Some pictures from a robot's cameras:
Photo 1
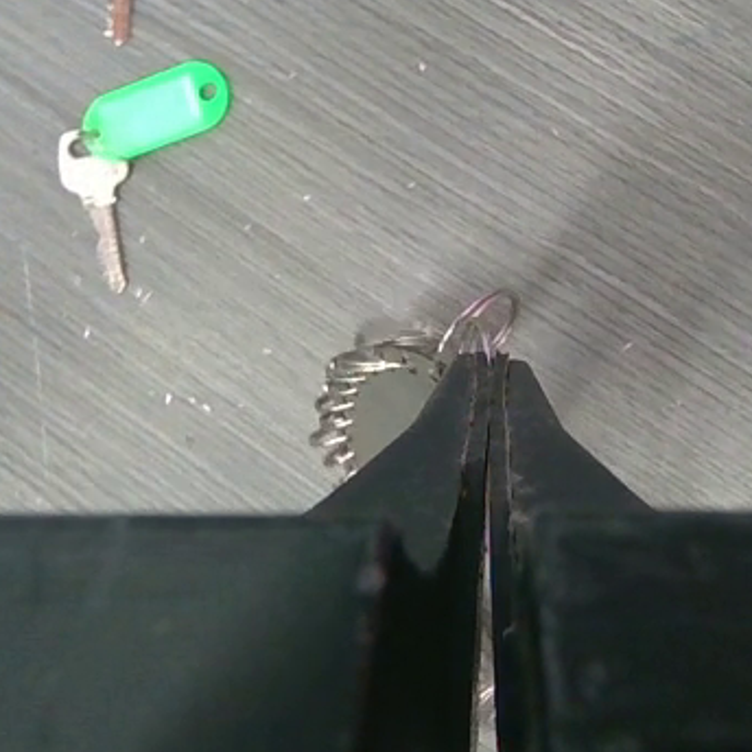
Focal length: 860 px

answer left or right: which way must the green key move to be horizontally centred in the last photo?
right
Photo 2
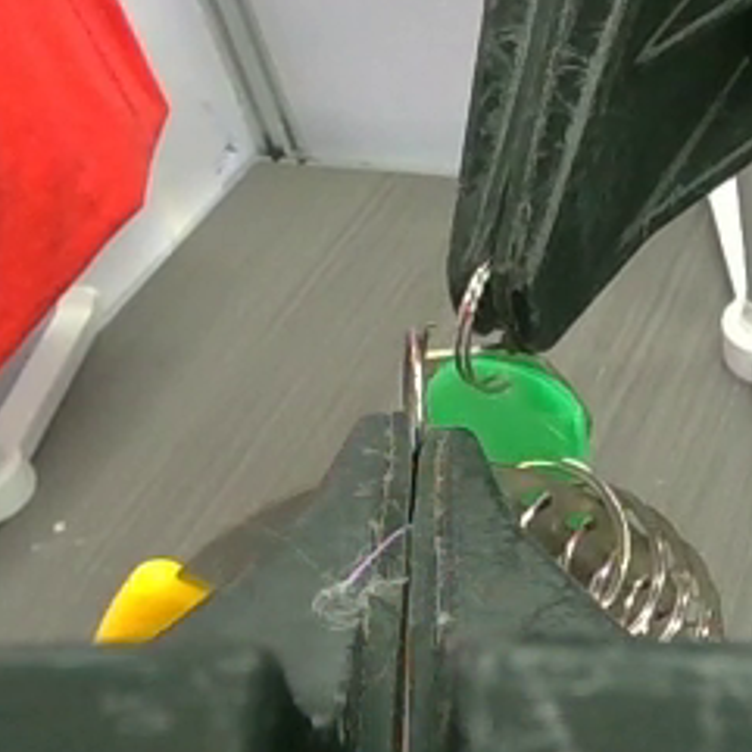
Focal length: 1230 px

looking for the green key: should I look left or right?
right
